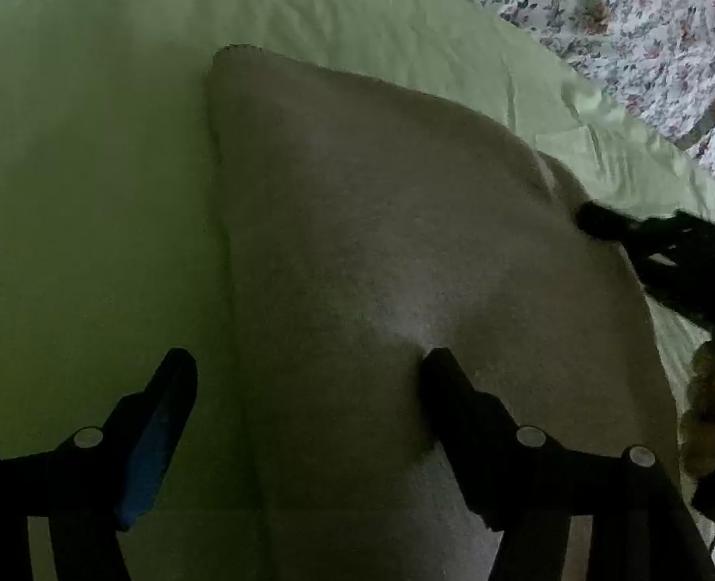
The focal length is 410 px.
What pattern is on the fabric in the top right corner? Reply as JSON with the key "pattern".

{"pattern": "floral"}

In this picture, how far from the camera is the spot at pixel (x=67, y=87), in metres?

Depth: 0.161 m.

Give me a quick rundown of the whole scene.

A brownish, soft-looking cloth item is laid out on a light green sheet, with some patterned fabric in the top right corner. Dark gripper fingers reach in from the bottom, and another dark gripper-like part is at the right edge by the cloth. The lighting is fairly dim.

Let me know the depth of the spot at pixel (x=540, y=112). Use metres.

Somewhere near 0.353 m.

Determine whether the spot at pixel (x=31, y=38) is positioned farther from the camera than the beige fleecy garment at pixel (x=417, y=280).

yep

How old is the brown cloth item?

I can't tell its age from a photo.

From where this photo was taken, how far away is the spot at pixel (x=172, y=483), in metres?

Somewhere near 0.124 m.

